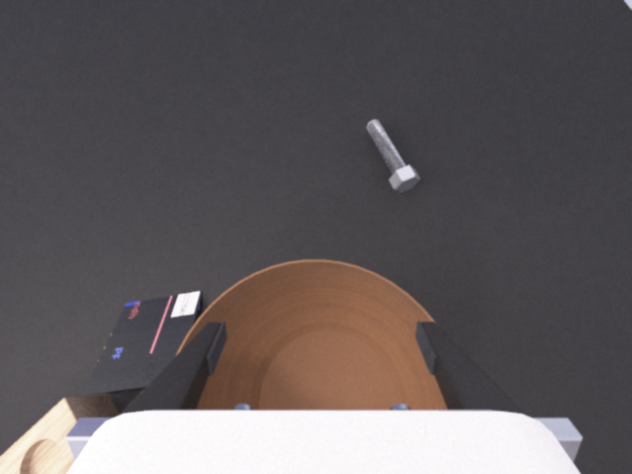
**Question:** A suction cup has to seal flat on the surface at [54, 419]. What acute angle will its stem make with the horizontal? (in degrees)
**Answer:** 90

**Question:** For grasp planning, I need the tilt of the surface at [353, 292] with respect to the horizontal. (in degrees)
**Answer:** 71

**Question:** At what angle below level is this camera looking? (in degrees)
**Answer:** 66

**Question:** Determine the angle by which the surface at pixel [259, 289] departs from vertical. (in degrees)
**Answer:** 7

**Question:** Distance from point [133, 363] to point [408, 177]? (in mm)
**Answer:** 229

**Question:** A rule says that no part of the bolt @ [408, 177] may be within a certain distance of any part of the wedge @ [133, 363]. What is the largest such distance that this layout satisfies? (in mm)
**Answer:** 166

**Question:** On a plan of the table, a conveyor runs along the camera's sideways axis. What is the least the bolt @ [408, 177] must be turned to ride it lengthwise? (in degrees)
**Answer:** 69

